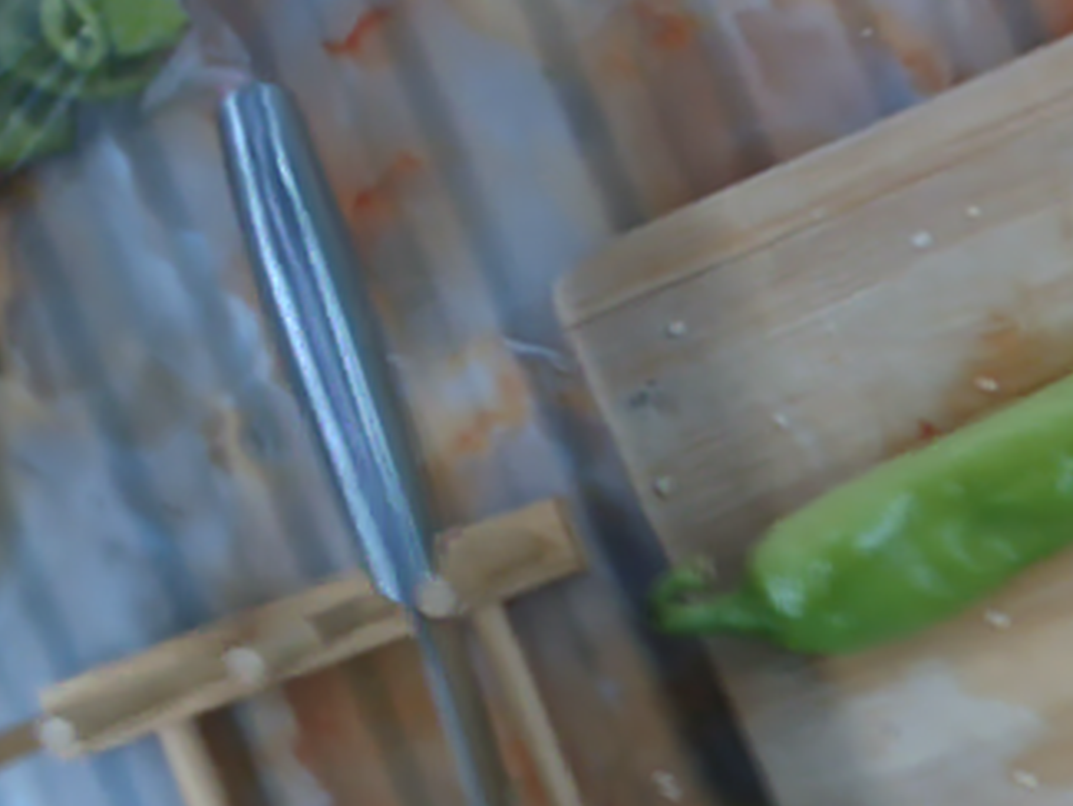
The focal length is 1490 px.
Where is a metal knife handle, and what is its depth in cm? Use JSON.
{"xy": [305, 259], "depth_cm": 32.3}
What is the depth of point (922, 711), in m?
0.394
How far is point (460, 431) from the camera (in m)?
0.422
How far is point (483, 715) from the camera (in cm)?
39.9
